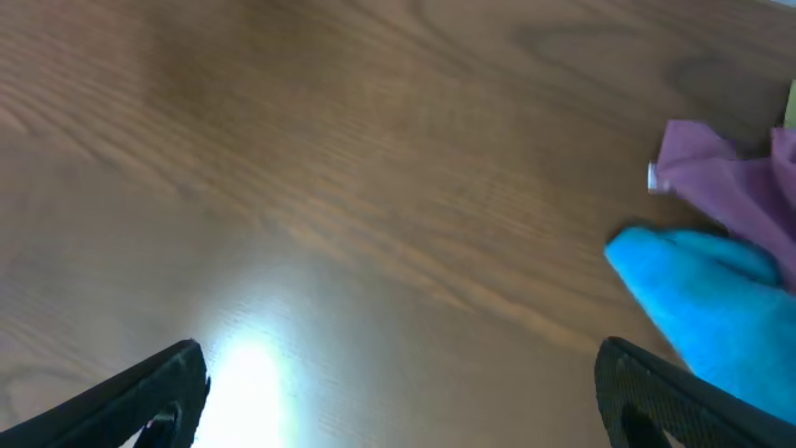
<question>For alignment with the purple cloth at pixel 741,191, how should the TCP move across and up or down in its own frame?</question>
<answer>It's 267 mm to the right and 35 mm down in the gripper's frame.</answer>
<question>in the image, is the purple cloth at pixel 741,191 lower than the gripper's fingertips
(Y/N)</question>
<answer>N.</answer>
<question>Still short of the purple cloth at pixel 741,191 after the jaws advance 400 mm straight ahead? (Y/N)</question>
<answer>N</answer>
